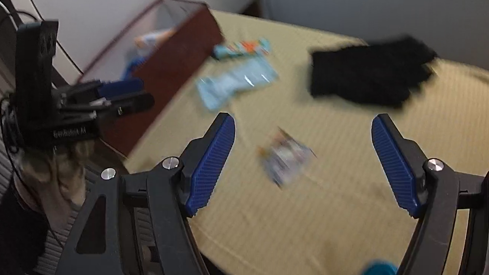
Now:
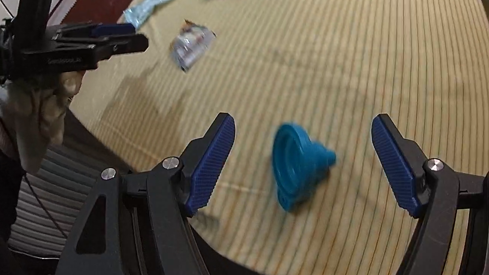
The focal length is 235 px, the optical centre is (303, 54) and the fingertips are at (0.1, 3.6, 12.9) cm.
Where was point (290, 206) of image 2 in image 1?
out of view
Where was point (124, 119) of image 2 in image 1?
[208, 218]
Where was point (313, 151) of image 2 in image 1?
out of view
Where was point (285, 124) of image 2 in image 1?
[380, 260]
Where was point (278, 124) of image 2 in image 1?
[372, 255]
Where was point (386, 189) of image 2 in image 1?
out of view
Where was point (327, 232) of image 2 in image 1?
out of view
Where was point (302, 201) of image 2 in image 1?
out of view
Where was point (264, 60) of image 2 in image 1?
[367, 196]
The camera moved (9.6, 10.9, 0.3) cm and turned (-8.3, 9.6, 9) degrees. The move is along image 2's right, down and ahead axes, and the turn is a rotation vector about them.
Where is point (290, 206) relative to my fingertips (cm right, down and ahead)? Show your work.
In image 1: out of view, so can't triangulate
Depth ≈ 16.0 cm
Right of the camera ≈ -1.0 cm
Down from the camera ≈ 12.2 cm
From the fingertips = (right, down, depth) - fingertips = (-1.0, 12.2, 16.0) - (0.1, 3.6, 12.9) = (-1.1, 8.6, 3.1) cm
Would the fingertips close on that exact spot? no
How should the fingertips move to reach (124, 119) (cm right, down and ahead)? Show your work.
In image 1: (208, 218)
Lens distortion: too large to triangulate
Depth ≈ 22.7 cm
Right of the camera ≈ -22.9 cm
Down from the camera ≈ 8.2 cm
From the fingertips = (right, down, depth) - fingertips = (-22.9, 8.2, 22.7) - (0.1, 3.6, 12.9) = (-23.0, 4.6, 9.8) cm
Would the fingertips close on that exact spot? no
